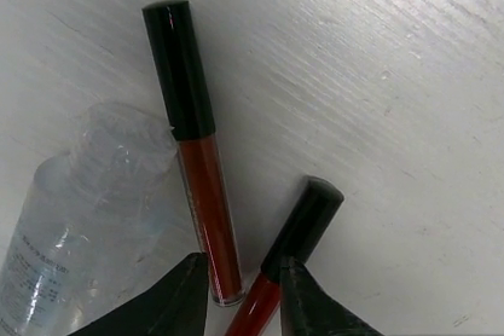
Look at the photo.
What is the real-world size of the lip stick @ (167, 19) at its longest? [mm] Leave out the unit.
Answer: 104
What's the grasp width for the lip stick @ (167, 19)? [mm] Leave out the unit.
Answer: 12
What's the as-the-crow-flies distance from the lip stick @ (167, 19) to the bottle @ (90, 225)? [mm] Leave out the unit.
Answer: 60
